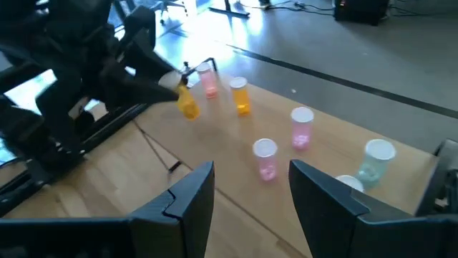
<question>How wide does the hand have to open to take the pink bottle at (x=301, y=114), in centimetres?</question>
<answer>2.2</answer>
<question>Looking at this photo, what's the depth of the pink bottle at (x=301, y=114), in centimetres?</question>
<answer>28.9</answer>
